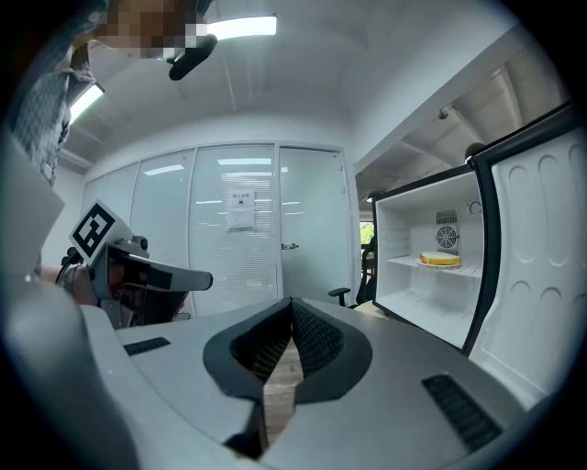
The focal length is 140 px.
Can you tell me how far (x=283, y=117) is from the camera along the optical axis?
1658 mm

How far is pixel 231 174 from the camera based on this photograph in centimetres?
153.7

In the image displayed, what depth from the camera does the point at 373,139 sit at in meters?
1.35

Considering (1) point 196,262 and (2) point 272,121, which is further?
(2) point 272,121

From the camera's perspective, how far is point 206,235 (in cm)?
146.3

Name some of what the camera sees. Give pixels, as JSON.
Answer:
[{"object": "food", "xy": [440, 260]}]

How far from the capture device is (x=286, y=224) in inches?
64.91

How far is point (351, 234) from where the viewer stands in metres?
1.71

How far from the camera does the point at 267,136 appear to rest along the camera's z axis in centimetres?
161.5

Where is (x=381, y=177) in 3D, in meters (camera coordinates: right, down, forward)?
(2.171, -1.356, 2.998)

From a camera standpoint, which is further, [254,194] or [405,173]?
[405,173]

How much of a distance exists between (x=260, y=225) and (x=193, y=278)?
146.3 centimetres

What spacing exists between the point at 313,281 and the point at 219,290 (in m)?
1.14

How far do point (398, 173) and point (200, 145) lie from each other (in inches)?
156.37

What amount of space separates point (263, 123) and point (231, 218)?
137.5 cm

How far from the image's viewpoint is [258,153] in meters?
1.60

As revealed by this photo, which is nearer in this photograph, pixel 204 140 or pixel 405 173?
pixel 204 140

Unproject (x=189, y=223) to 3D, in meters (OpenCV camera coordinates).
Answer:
(-1.241, -0.103, 1.430)
